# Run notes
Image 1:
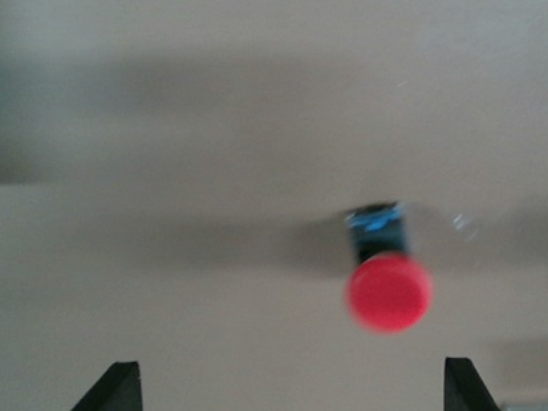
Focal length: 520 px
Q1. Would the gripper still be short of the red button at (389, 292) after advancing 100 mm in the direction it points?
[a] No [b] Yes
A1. a

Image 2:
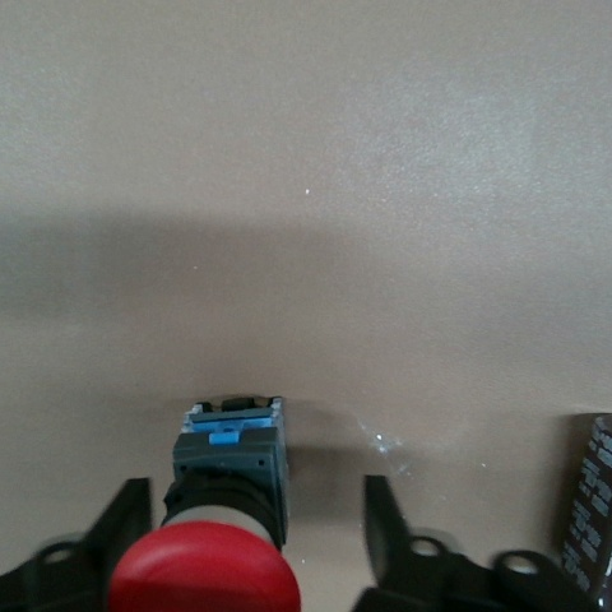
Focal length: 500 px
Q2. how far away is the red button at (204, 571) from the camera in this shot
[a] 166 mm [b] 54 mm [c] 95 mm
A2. c

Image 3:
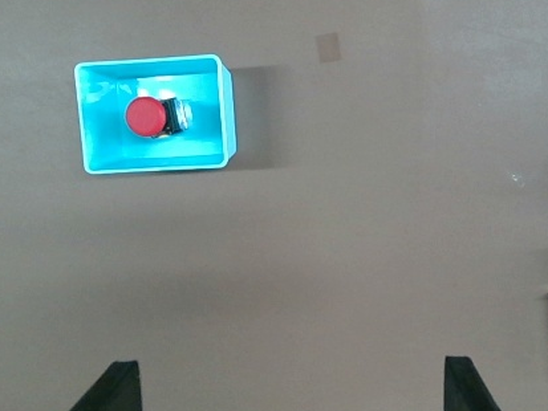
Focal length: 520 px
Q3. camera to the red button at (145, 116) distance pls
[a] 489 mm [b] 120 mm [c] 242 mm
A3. a

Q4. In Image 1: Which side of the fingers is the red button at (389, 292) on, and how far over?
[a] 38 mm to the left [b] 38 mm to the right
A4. b

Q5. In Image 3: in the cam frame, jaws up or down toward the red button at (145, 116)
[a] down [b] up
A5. b

